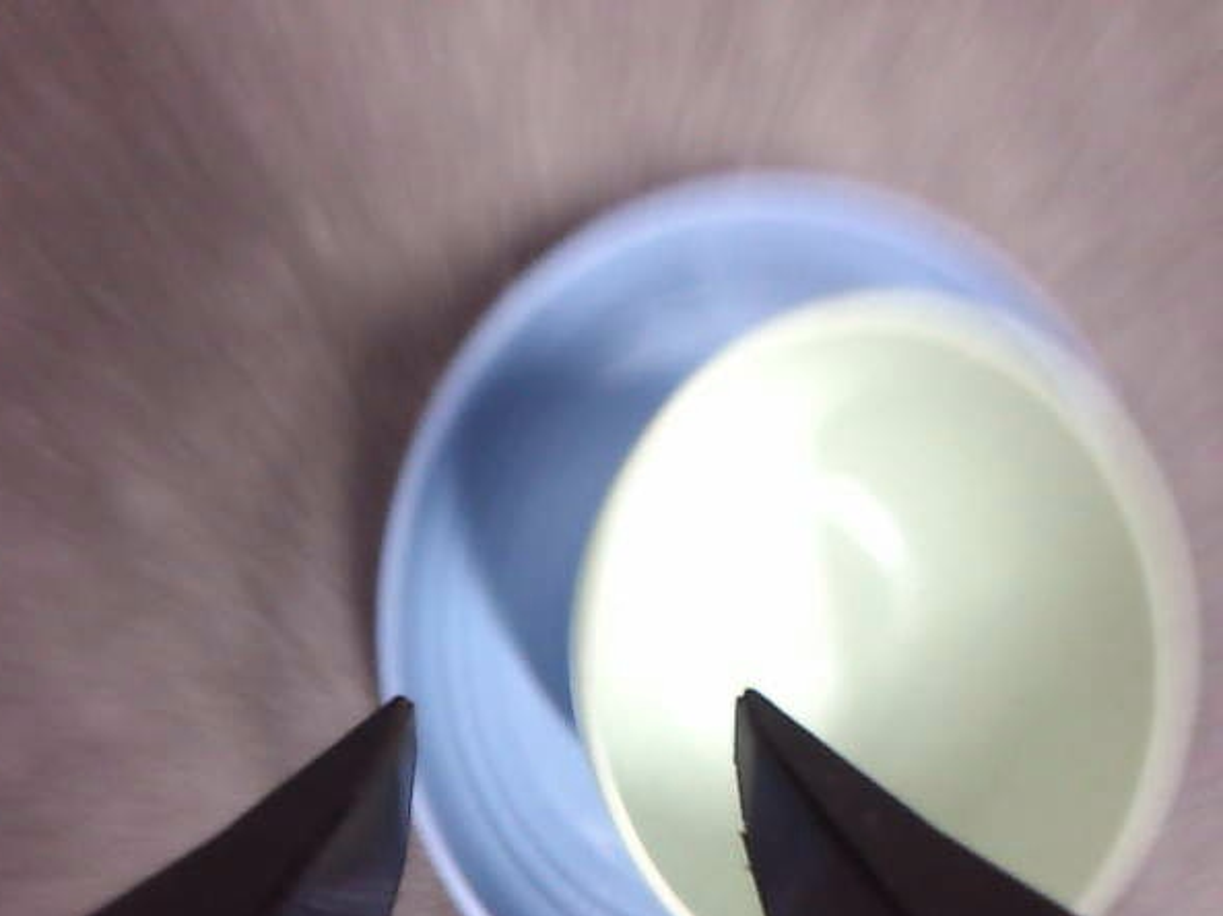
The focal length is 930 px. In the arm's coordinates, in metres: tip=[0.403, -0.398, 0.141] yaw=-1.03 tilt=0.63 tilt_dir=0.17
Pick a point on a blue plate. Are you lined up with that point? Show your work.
Blue plate: pixel (574, 360)
Where the gripper would land if lowered vertically: (477, 717)
Gap right in the image ≈ 0.020 m
Gap up in the image ≈ 0.084 m
Image right, in the arm's axes = (cos(yaw), sin(yaw)) = (cos(-1.03), sin(-1.03)) = (0.515, -0.857)
Image up, in the arm's axes = (-sin(yaw), cos(yaw)) = (0.857, 0.515)
Move = gap right * image right + gap up * image up = 0.020 * (0.515, -0.857) + 0.084 * (0.857, 0.515) = (0.082, 0.026) m
Target = tip + move = (0.403, -0.398) + (0.082, 0.026) = (0.485, -0.372) m
Distance to move = sqrt(0.082^2 + 0.026^2) = 0.086 m
Lined up (within 0.02 m)? 0.086 >= 0.02, so no
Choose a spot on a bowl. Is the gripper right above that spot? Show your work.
Bowl: pixel (896, 520)
Where the gripper would land if lowered vertically: (477, 717)
Gap right in the image ≈ 0.110 m
Gap up in the image ≈ 0.051 m
Image right, in the arm's axes = (cos(yaw), sin(yaw)) = (cos(-1.03), sin(-1.03)) = (0.515, -0.857)
Image up, in the arm's axes = (-sin(yaw), cos(yaw)) = (0.857, 0.515)
Move = gap right * image right + gap up * image up = 0.110 * (0.515, -0.857) + 0.051 * (0.857, 0.515) = (0.100, -0.068) m
Target = tip + move = (0.403, -0.398) + (0.100, -0.068) = (0.503, -0.466) m
Distance to move = sqrt(0.100^2 + (-0.068)^2) = 0.121 m
Lined up (within 0.02 m)? 0.121 >= 0.02, so no
